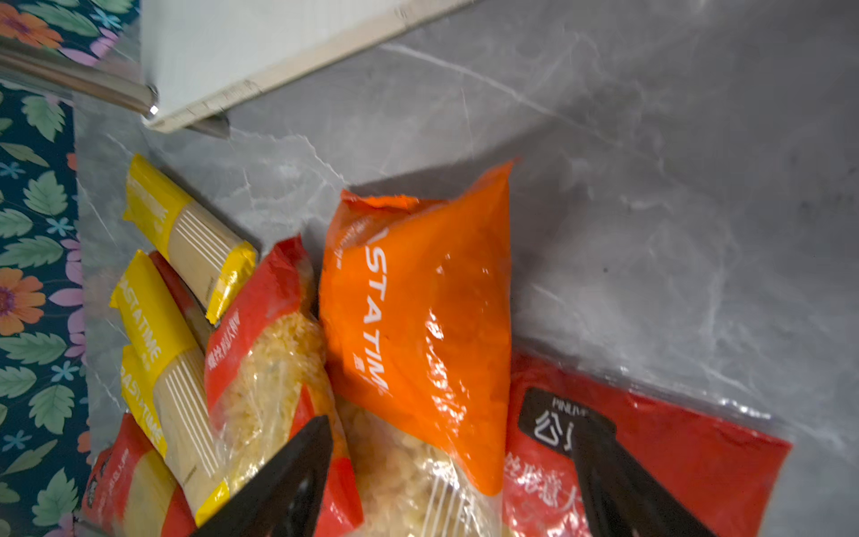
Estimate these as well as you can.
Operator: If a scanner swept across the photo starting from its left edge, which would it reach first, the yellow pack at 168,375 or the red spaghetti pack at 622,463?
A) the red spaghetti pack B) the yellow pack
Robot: B
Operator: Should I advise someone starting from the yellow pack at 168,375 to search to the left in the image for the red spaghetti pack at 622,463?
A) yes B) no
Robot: B
